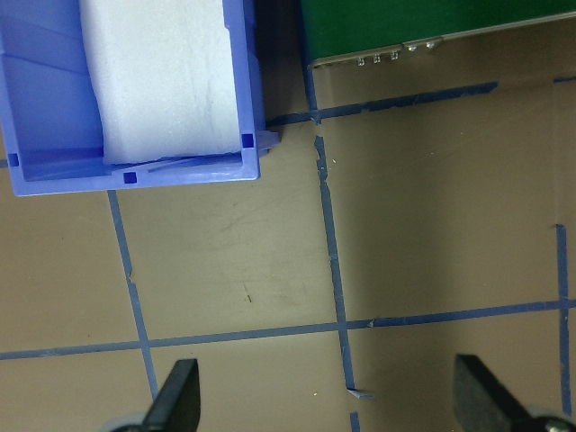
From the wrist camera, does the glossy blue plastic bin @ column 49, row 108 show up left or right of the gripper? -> Confirmed: left.
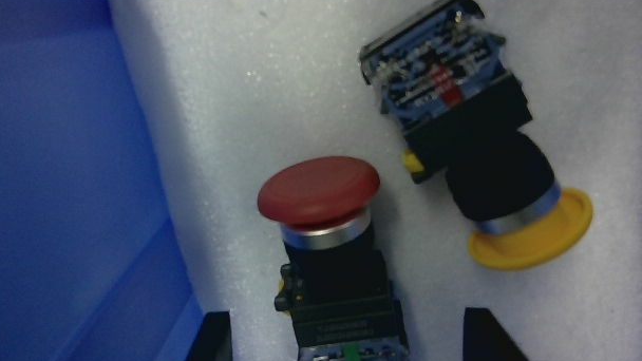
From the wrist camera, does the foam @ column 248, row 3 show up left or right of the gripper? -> Confirmed: left.
